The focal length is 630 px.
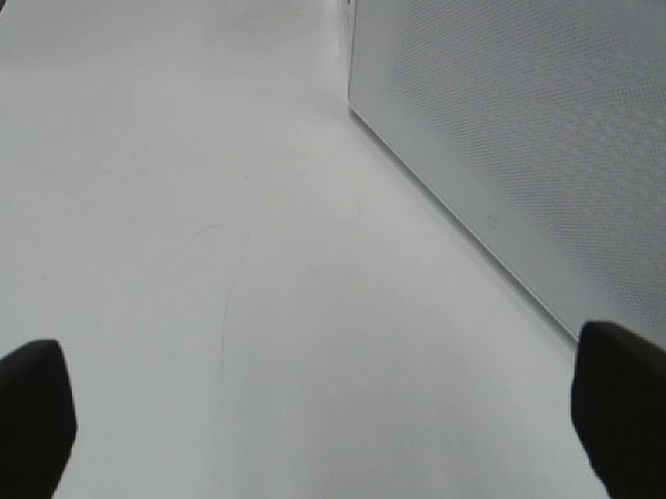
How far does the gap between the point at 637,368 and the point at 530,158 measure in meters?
0.280

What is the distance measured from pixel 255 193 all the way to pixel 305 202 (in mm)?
38

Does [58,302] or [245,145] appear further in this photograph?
[245,145]

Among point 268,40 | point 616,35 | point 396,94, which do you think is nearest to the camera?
point 616,35

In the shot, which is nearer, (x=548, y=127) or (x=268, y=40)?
(x=548, y=127)

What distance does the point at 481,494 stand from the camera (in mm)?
338

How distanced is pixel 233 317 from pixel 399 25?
0.737ft

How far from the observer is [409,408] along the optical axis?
36.5 centimetres

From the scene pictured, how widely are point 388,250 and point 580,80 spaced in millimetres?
169

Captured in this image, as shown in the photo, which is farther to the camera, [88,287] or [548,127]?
[88,287]

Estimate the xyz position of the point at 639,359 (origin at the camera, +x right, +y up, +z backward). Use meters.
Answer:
(0.049, -0.017, -0.103)

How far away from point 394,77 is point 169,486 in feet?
1.004

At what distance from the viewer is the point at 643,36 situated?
0.277 m

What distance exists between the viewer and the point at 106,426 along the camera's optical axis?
35.2cm

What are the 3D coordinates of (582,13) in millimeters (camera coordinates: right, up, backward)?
(117, 111, -299)

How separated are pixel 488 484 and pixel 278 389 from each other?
12.4 cm

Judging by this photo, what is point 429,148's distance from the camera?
452 millimetres

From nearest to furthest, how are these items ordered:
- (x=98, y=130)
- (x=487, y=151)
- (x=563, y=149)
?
1. (x=563, y=149)
2. (x=487, y=151)
3. (x=98, y=130)

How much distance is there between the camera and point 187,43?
578 mm

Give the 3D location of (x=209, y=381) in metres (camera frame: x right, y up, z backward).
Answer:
(-0.072, -0.077, -0.371)

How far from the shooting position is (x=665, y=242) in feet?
1.007

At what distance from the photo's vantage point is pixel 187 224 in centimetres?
44.4

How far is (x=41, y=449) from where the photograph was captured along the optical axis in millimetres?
109
